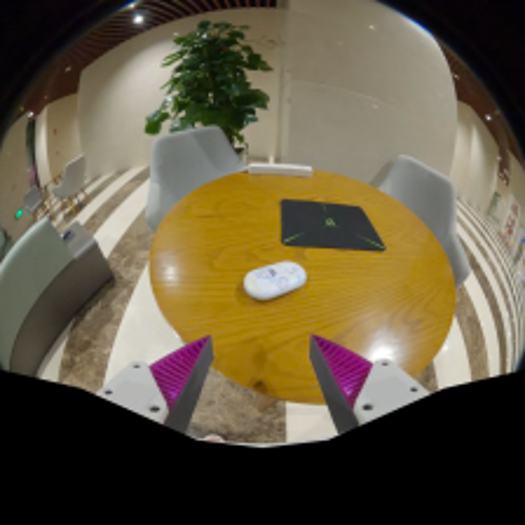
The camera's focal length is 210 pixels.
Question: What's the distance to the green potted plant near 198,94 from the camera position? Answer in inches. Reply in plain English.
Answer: From the lens, the green potted plant near 198,94 is about 43.7 inches away.

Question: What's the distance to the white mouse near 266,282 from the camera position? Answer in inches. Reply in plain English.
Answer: From the lens, the white mouse near 266,282 is about 12.4 inches away.

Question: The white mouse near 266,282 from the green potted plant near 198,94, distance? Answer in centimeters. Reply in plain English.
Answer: From the white mouse near 266,282 to the green potted plant near 198,94 it is 161.6 centimeters.

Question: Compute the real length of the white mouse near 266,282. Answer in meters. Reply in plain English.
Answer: Tip to tip, the white mouse near 266,282 measures about 0.103 meters.

